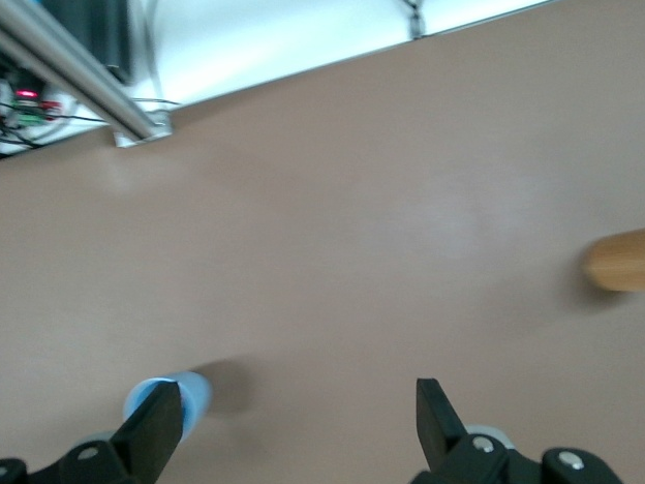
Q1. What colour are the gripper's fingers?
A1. The gripper's fingers are black.

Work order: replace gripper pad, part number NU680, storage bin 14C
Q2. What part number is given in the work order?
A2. The part number given is NU680.

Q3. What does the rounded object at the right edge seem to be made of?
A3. It seems to be made of wood.

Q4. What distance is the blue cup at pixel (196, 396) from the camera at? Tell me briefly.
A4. Close to 0.501 m.

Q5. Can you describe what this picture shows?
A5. A robot gripper's black fingers are over a plain beige-brown surface, with a light blue cup-like object by the left finger, a rounded wooden object at the right edge, and a metal bar and wiring at the top left.

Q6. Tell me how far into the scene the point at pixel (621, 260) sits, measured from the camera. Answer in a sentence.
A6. I'd estimate 0.509 m.

